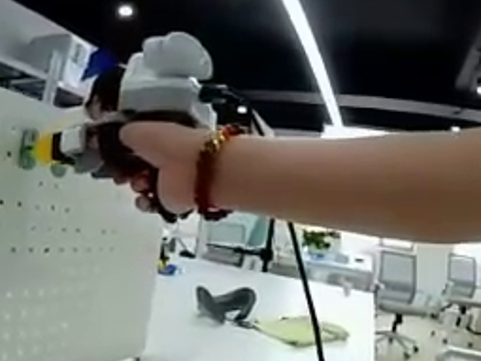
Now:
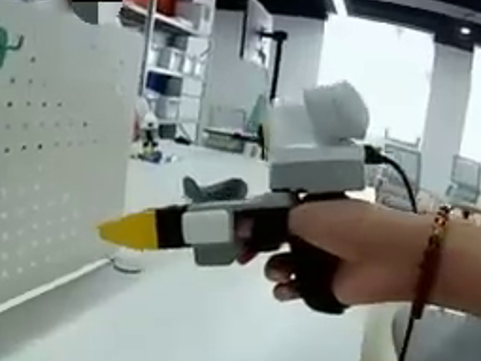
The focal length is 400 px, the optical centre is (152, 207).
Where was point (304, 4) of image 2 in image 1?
[302, 118]
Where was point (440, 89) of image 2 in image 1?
hidden
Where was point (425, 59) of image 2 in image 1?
hidden
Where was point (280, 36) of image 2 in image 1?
hidden
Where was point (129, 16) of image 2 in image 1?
hidden
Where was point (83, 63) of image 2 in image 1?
hidden
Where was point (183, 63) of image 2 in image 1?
hidden
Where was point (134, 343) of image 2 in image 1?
out of view
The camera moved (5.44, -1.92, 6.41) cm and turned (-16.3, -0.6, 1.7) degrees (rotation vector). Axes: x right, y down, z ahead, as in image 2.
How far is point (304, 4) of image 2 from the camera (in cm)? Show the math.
In image 1: (302, 118)
Lens distortion: too large to triangulate
Depth by eye: about 506.9 cm
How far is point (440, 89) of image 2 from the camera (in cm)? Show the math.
In image 1: hidden, so can't triangulate
Depth by eye: about 447.0 cm
